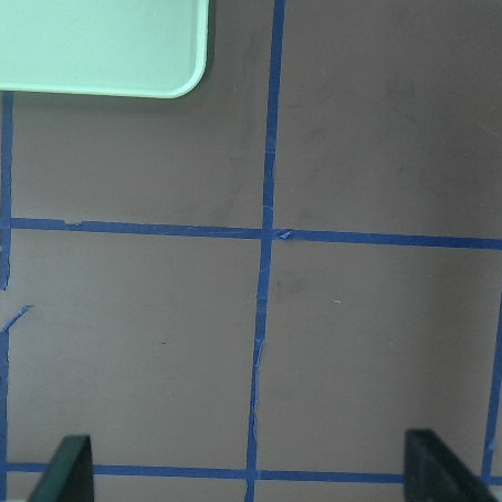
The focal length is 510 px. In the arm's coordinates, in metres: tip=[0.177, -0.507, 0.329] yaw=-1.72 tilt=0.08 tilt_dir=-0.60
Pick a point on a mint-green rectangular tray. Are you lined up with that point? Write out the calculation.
Mint-green rectangular tray: at (16, 37)
Where the gripper would land: (210, 309)
Error right in the image ≈ -0.168 m
Error up in the image ≈ 0.250 m
Image right, in the arm's axes = (cos(yaw), sin(yaw)) = (cos(-1.72), sin(-1.72)) = (-0.149, -0.989)
Image up, in the arm's axes = (-sin(yaw), cos(yaw)) = (0.989, -0.149)
Move = error right · image right + error up · image up = -0.168 · (-0.149, -0.989) + 0.250 · (0.989, -0.149) = (0.272, 0.129) m
New position = tip + move = (0.177, -0.507) + (0.272, 0.129) = (0.449, -0.378) m
Distance to move = √(0.272² + 0.129²) = 0.301 m
Lined up (within 0.02 m)? 0.301 ≥ 0.02, so no
